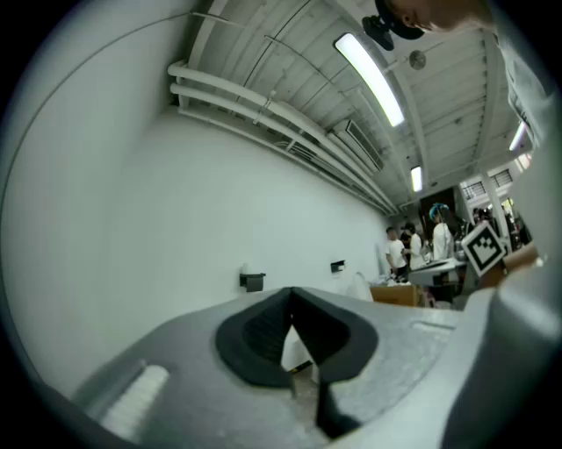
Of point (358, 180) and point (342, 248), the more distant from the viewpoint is point (358, 180).
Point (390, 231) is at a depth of 2.5 meters.
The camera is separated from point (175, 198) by 1.0 meters.
